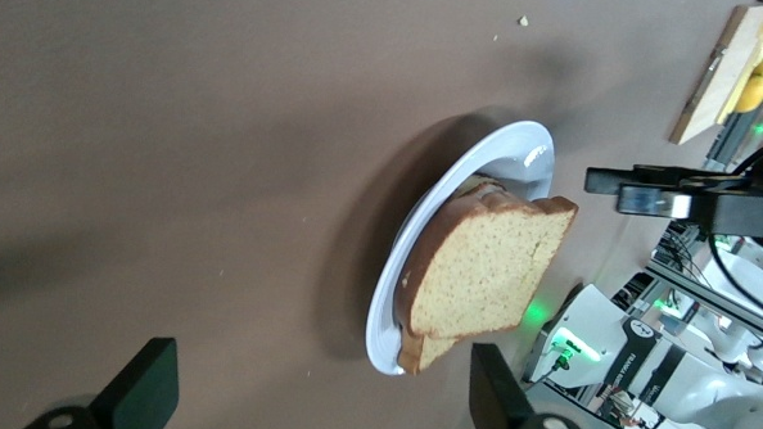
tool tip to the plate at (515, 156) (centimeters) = 26
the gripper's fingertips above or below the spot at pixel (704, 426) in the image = above
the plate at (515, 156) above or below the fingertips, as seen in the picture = above
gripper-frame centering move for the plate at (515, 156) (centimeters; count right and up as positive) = [13, 6]
